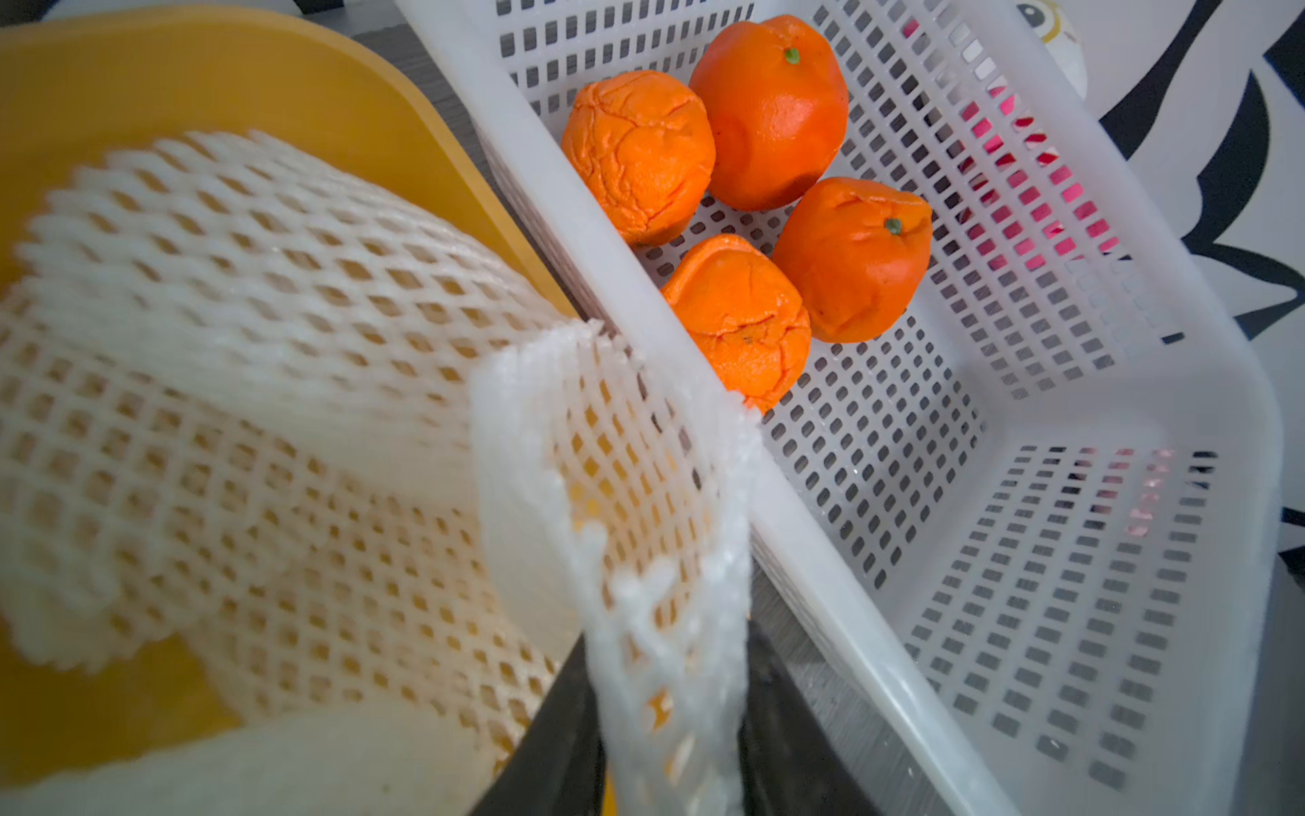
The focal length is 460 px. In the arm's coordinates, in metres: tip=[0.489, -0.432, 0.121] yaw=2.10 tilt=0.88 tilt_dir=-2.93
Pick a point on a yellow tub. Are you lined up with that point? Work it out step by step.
Yellow tub: pixel (177, 70)
Spot straight below the gripper: (644, 642)
Gap right in the picture ≈ -0.122 m
Gap up in the picture ≈ 0.124 m
Picture right, in the arm's axes = (cos(yaw), sin(yaw)) = (cos(2.10), sin(2.10)) = (-0.505, 0.863)
Picture up, in the arm's axes = (-sin(yaw), cos(yaw)) = (-0.863, -0.505)
Move = gap right · picture right + gap up · picture up = -0.122 · (-0.505, 0.863) + 0.124 · (-0.863, -0.505) = (-0.045, -0.168) m
Goal = tip + move = (0.489, -0.432) + (-0.045, -0.168) = (0.444, -0.600) m
Length of the move = √((-0.045)² + (-0.168)²) = 0.174 m
Lined up (within 0.02 m)? 0.174 ≥ 0.02, so no
